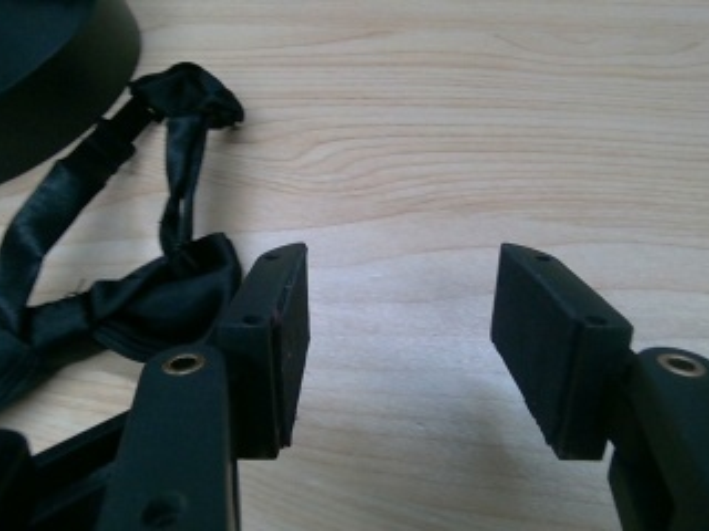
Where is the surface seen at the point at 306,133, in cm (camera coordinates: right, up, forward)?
(-1.8, 5.0, 18.4)

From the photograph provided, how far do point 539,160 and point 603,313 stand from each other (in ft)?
0.34

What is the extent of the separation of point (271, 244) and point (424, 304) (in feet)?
0.18

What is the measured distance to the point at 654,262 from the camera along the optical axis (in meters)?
0.14

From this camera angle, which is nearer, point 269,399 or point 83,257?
point 269,399

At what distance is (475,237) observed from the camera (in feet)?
0.50

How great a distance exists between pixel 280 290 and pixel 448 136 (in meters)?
0.12

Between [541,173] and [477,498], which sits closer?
[477,498]

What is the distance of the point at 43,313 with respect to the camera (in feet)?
0.44

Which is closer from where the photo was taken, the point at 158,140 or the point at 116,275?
the point at 116,275

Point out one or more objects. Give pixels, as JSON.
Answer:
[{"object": "bow tie", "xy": [60, 299]}]

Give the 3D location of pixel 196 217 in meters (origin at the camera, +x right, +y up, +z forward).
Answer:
(-0.055, 0.017, 0.169)

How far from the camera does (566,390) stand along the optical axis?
74 mm

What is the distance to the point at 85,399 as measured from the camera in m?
0.14

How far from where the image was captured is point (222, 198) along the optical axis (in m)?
0.17

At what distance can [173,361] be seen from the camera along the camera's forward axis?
70 mm

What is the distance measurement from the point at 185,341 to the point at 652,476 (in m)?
0.11

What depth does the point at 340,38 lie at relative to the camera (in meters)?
0.21
